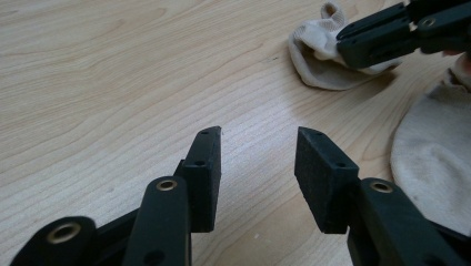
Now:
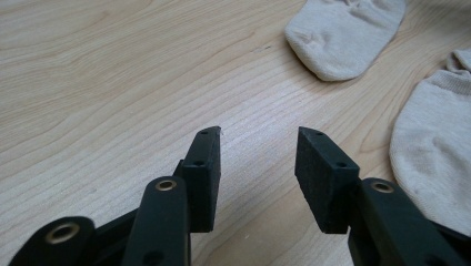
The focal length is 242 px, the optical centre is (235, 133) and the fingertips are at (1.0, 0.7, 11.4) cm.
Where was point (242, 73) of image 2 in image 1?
[251, 82]
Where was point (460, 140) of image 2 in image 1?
[457, 150]
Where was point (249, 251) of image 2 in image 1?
[258, 250]
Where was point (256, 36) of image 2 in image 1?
[264, 47]
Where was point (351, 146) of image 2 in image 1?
[354, 154]
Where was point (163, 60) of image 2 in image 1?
[177, 68]
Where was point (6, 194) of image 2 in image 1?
[28, 191]
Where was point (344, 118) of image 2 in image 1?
[348, 127]
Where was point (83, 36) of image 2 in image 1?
[100, 42]
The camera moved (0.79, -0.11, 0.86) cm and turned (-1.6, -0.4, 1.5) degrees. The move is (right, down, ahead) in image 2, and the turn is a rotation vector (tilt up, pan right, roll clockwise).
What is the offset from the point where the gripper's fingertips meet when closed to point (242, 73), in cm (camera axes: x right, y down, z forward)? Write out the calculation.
In image 1: (251, 82)
Lens distortion: small
With the camera's turn undone = (251, 82) rotated by (1.6, 0.4, -1.5) degrees = (251, 74)
Shift in x = 251 - 242 = 9 px, too small to triangulate
Estimated depth ~ 18.1 cm
Right of the camera = (x - centre x) * depth / focal length = (242 - 235) * 18.1 / 242 = 0.5 cm
Down from the camera = (y - centre y) * depth / focal length = (73 - 133) * 18.1 / 242 = -4.5 cm
From the fingertips = (right, down, depth) - fingertips = (0.5, -4.5, 18.1) - (1.0, 0.7, 11.4) = (-0.5, -5.2, 6.7) cm
Would closing now pinch that exact spot? no
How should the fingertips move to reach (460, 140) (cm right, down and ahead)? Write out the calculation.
In image 1: (457, 150)
Lens distortion: small
With the camera's turn undone = (457, 150) rotated by (1.6, 0.4, -1.5) degrees = (460, 137)
Shift in y = 137 - 140 = -3 px, too small to triangulate
Estimated depth ~ 16.0 cm
Right of the camera = (x - centre x) * depth / focal length = (460 - 235) * 16.0 / 242 = 14.9 cm
Down from the camera = (y - centre y) * depth / focal length = (140 - 133) * 16.0 / 242 = 0.5 cm
From the fingertips = (right, down, depth) - fingertips = (14.9, 0.5, 16.0) - (1.0, 0.7, 11.4) = (13.9, -0.2, 4.6) cm
Would closing now pinch that exact spot? no
